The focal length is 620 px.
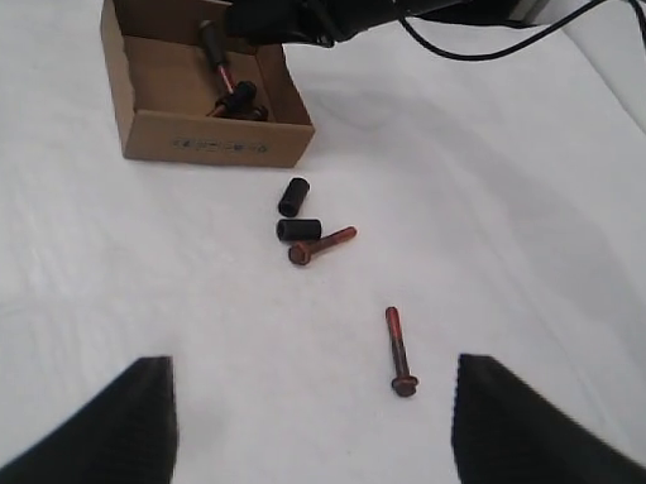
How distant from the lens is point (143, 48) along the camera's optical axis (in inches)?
22.16

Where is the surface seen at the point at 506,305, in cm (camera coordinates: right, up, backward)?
(16.7, -5.8, -57.5)

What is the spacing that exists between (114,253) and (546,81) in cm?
64.7

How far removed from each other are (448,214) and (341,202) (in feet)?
0.386

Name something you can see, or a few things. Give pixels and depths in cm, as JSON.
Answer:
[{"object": "cardboard box", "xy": [207, 143], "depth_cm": 49.6}, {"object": "lone bolt", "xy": [396, 353], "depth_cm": 48.4}, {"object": "loose sleeve", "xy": [292, 195], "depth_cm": 52.1}, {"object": "black sleeve", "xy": [220, 62], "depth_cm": 56.2}]

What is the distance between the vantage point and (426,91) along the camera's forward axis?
2.351 feet

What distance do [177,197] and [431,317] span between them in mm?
232

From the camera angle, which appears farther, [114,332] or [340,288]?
[340,288]

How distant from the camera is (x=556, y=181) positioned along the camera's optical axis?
72.4 cm

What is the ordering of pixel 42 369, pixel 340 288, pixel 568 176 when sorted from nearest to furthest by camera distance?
1. pixel 42 369
2. pixel 340 288
3. pixel 568 176

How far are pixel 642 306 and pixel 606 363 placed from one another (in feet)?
0.357

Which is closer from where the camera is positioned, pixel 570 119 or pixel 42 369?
pixel 42 369

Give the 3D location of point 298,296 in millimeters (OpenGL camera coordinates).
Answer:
(-19, -42, -485)

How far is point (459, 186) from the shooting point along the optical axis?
0.645m

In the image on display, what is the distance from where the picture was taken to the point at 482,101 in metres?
0.754

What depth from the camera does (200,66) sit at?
1.907ft

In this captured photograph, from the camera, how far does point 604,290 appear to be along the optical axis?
0.649 m

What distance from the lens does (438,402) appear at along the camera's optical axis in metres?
0.484
